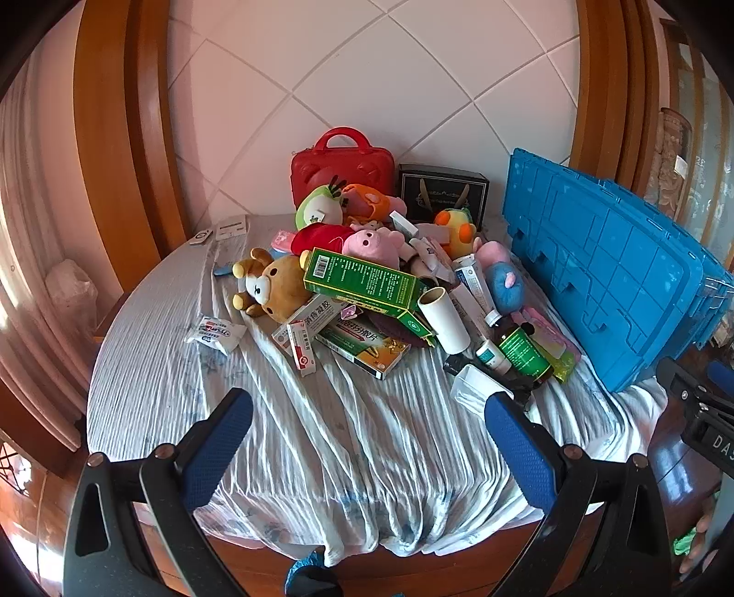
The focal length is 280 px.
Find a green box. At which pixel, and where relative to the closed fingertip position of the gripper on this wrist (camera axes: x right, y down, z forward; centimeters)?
[363, 280], offset (-0.3, -7.6, 26.9)

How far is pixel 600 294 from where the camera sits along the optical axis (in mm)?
350

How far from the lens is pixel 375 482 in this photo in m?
0.297

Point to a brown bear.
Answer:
(275, 287)

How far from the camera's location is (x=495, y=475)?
296mm

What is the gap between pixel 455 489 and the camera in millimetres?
292

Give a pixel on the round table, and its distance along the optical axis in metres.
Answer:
(321, 436), 0.339 metres

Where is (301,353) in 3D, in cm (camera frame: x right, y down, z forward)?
(-9.6, 6.6, 41.5)

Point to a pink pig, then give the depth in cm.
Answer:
(372, 244), 39.7 cm

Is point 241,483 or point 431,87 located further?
point 431,87

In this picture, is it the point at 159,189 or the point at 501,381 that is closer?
the point at 501,381

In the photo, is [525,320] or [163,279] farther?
[163,279]

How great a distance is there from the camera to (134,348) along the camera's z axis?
0.444 meters

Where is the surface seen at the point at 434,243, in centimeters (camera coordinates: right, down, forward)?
(14.6, -14.1, 57.5)

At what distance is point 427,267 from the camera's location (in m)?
0.477

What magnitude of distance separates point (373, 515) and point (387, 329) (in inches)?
11.19

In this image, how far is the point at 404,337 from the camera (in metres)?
0.444

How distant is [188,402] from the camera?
36.9cm

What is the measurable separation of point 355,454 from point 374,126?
2.910 ft

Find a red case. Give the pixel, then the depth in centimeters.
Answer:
[342, 168], 69.1 centimeters

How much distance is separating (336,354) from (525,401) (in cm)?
30.7

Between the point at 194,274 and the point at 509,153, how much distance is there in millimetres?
1099

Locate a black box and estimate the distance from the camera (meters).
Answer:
(443, 193), 0.773 meters
